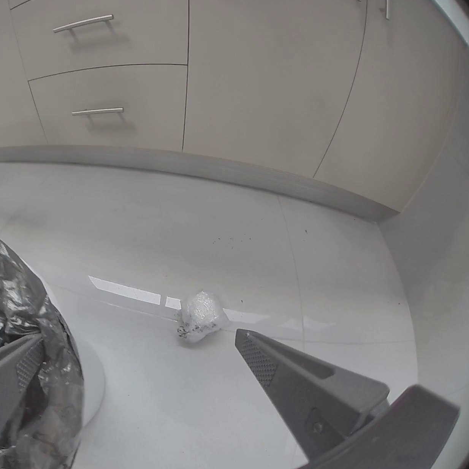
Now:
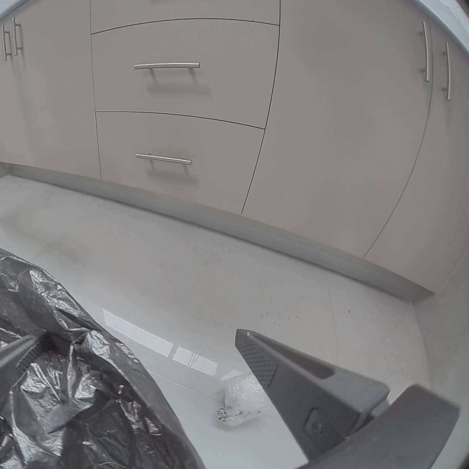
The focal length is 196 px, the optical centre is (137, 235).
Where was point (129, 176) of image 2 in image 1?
[72, 136]
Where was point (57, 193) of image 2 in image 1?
[12, 168]
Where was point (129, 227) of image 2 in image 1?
[82, 184]
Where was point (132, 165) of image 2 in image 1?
[72, 125]
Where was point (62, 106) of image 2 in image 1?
out of view
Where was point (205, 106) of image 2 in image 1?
[126, 54]
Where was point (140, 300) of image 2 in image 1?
[97, 246]
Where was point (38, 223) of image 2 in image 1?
out of view
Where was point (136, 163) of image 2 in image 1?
[76, 122]
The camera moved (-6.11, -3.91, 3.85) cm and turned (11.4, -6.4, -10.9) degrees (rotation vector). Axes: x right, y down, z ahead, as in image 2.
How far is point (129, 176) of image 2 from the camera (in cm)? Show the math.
Same point in image 1: (72, 136)
Lens distortion: too large to triangulate
Depth by eye ≈ 58.8 cm
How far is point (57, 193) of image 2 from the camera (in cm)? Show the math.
Same point in image 1: (12, 168)
Lens distortion: too large to triangulate
Depth by eye ≈ 82.5 cm
